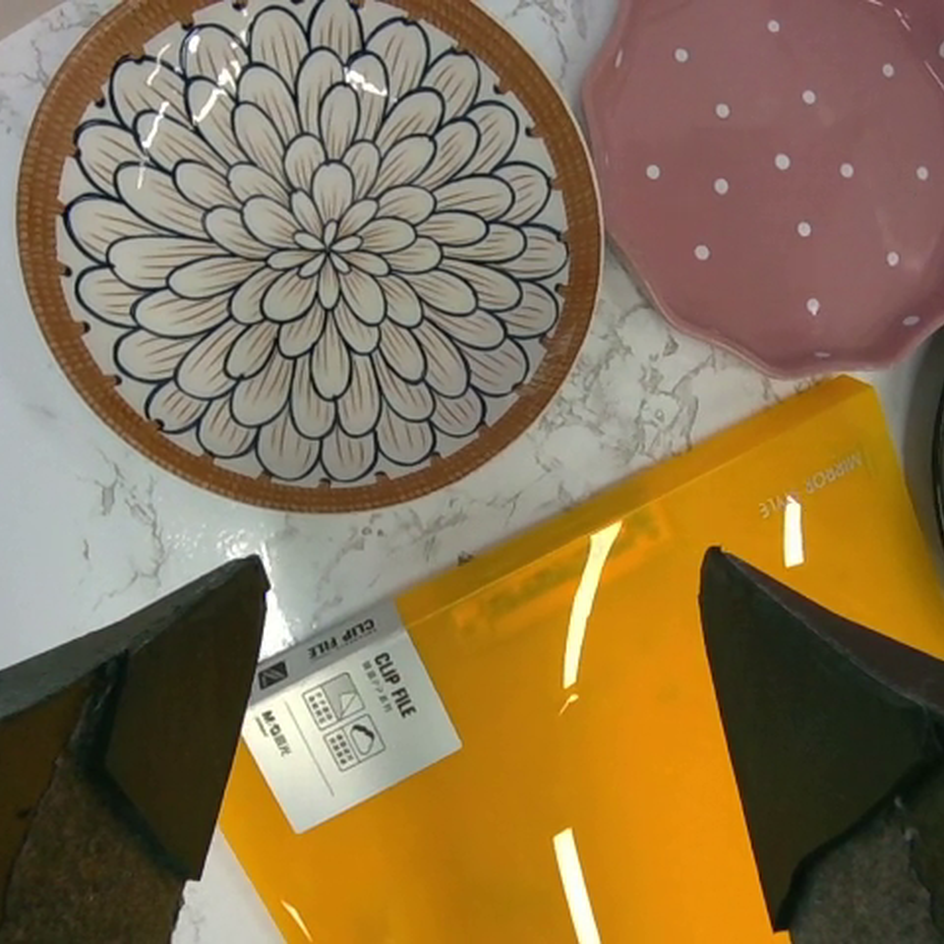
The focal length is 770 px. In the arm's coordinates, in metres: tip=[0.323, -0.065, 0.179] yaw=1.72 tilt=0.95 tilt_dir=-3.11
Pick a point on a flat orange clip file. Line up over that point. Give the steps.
Flat orange clip file: pixel (636, 710)
Spot straight below the gripper: (421, 545)
Offset right in the picture ≈ 0.090 m
Offset up in the picture ≈ -0.071 m
Picture right, in the arm's axes = (cos(yaw), sin(yaw)) = (cos(1.72), sin(1.72)) = (-0.149, 0.989)
Picture up, in the arm's axes = (-sin(yaw), cos(yaw)) = (-0.989, -0.149)
Move = offset right · picture right + offset up · picture up = 0.090 · (-0.149, 0.989) + (-0.071) · (-0.989, -0.149) = (0.057, 0.100) m
New position = tip + move = (0.323, -0.065) + (0.057, 0.100) = (0.380, 0.035) m
Length of the move = √(0.057² + 0.100²) = 0.115 m
Lined up to begin with (within 0.02 m)? 0.115 ≥ 0.02, so no
